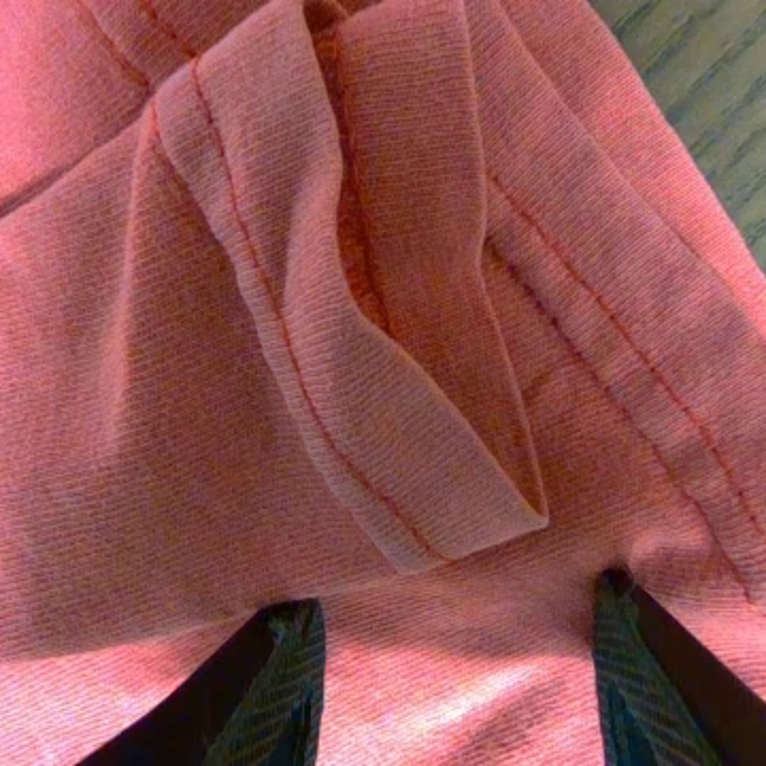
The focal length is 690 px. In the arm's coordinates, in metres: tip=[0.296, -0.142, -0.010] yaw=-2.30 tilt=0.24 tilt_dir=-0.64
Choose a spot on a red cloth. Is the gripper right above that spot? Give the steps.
Red cloth: pixel (284, 315)
Where the gripper would land: (454, 629)
Error right in the image ≈ -0.021 m
Error up in the image ≈ 0.043 m
Image right, in the arm's axes = (cos(yaw), sin(yaw)) = (cos(-2.30), sin(-2.30)) = (-0.666, -0.746)
Image up, in the arm's axes = (-sin(yaw), cos(yaw)) = (0.746, -0.666)
Move = error right × image right + error up × image up = -0.021 × (-0.666, -0.746) + 0.043 × (0.746, -0.666) = (0.046, -0.013) m
Target = tip + move = (0.296, -0.142) + (0.046, -0.013) = (0.342, -0.155) m
Length of the move = √(0.046² + (-0.013)²) = 0.048 m
Lined up (within 0.02 m)? 0.048 ≥ 0.02, so no
